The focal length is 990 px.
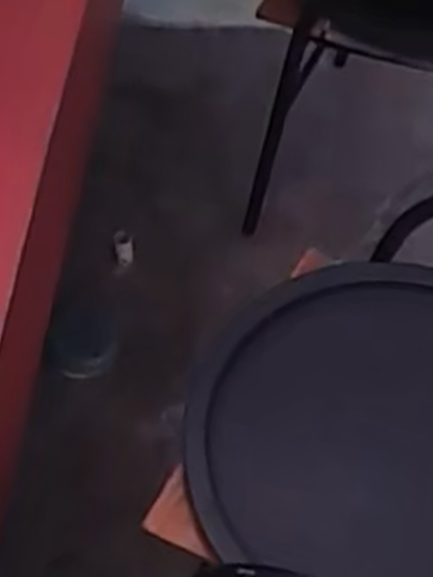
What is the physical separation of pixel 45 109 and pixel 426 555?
23.14 inches

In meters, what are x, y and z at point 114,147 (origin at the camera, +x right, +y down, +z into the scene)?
(-0.199, -0.274, 1.935)

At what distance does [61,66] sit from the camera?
1.059 metres

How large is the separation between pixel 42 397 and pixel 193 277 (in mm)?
352

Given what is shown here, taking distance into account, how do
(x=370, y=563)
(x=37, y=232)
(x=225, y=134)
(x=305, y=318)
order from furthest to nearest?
(x=225, y=134) → (x=37, y=232) → (x=305, y=318) → (x=370, y=563)

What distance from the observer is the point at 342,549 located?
3.092 feet

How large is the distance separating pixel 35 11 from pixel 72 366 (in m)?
0.660

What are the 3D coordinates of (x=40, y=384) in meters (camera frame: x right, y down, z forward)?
(-0.300, 0.164, 1.670)

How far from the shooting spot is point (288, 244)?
1.751 m

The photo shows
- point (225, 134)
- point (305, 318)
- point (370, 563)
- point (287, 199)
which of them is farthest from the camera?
point (225, 134)

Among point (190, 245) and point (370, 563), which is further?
point (190, 245)

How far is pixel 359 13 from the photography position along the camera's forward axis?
1405 millimetres

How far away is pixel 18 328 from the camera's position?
5.020 ft

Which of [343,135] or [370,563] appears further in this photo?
[343,135]

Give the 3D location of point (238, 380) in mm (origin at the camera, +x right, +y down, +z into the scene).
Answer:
(22, 96, 1036)

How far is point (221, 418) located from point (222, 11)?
4.196 ft

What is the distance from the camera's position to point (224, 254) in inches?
71.52

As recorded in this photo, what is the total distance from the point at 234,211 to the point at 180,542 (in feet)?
3.150

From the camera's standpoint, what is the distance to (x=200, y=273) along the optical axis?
181.4 cm

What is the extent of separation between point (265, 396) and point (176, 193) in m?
0.941

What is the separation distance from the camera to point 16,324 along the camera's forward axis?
1.532 metres

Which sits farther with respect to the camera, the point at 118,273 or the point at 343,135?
the point at 343,135

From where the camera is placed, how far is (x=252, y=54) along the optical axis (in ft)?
6.585
